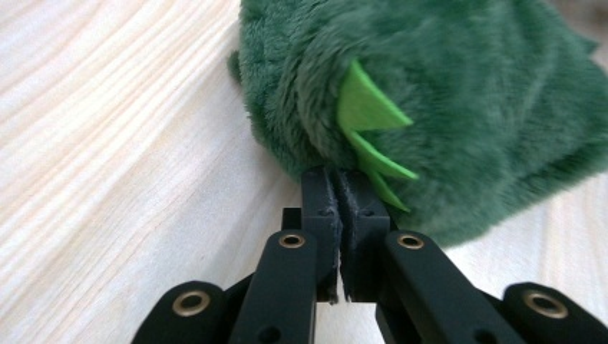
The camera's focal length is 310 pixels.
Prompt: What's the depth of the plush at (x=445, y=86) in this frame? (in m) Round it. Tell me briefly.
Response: Looking through the camera, the plush at (x=445, y=86) is about 0.09 m away.

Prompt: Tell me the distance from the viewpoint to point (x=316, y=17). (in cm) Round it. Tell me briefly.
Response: The range from the camera to point (x=316, y=17) is 8 cm.

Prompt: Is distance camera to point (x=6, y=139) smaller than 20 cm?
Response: Yes

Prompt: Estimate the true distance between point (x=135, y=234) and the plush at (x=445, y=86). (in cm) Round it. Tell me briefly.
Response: Between point (x=135, y=234) and the plush at (x=445, y=86), the distance is 13 cm.

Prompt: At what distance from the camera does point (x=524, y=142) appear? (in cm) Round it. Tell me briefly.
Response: Point (x=524, y=142) sits 10 cm from the camera.

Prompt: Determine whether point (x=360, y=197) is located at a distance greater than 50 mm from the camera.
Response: Yes

